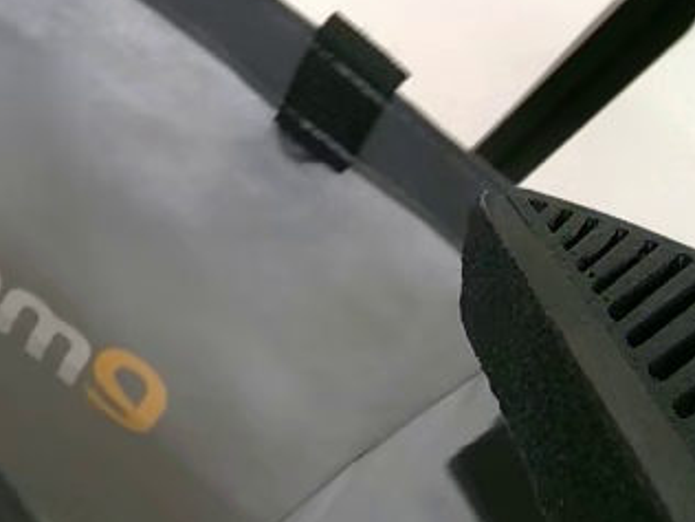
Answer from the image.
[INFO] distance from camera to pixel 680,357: 8.8 centimetres.
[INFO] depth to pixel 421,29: 61.7 centimetres.
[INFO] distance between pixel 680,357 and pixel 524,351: 1.7 centimetres.
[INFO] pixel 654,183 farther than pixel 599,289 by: 49.1 centimetres.
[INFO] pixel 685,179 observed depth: 57.7 centimetres.
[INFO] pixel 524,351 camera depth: 10.0 centimetres.
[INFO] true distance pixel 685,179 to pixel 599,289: 51.7 centimetres.
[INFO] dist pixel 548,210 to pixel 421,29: 53.1 centimetres.
